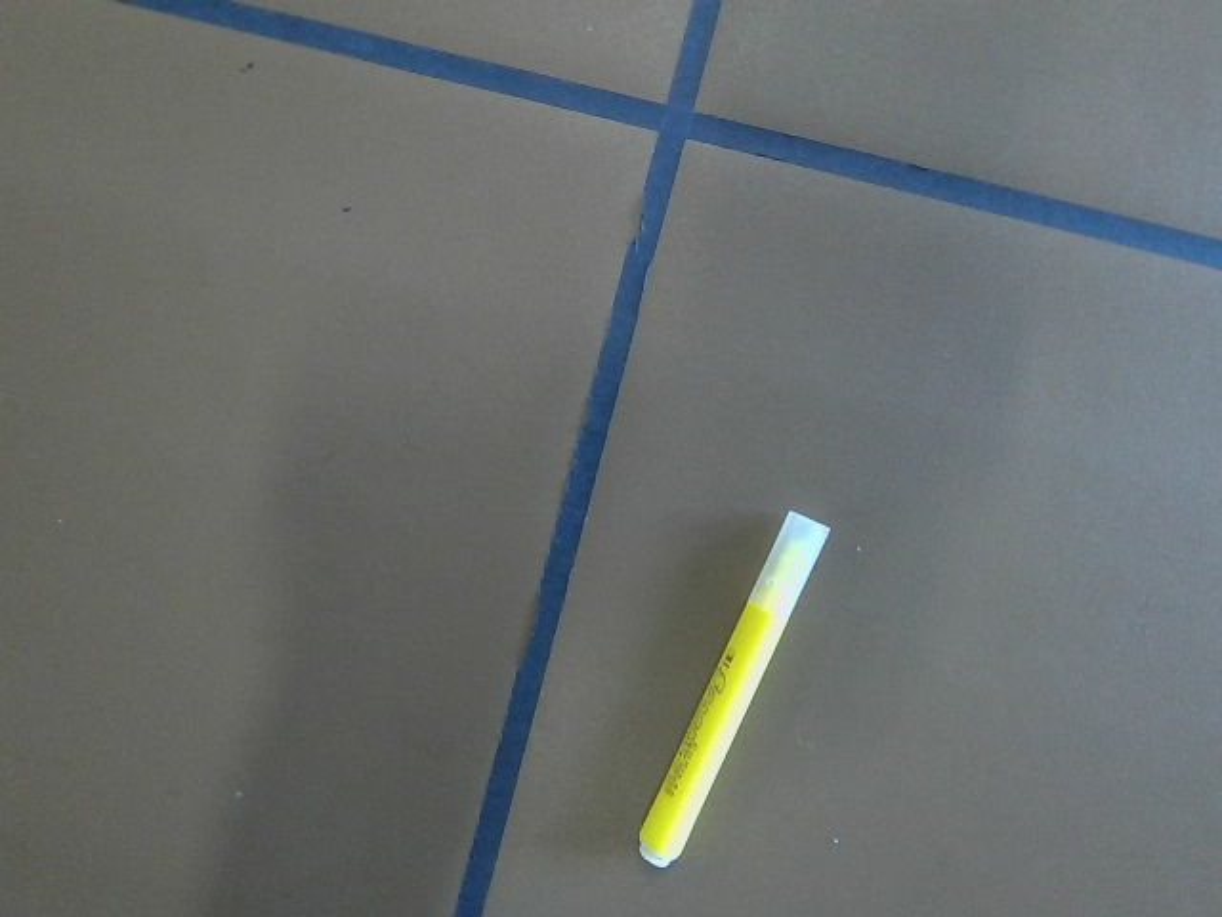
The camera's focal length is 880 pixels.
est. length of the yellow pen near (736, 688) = 13.5 centimetres
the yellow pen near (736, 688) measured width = 1.6 centimetres
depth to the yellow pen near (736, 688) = 31.0 centimetres
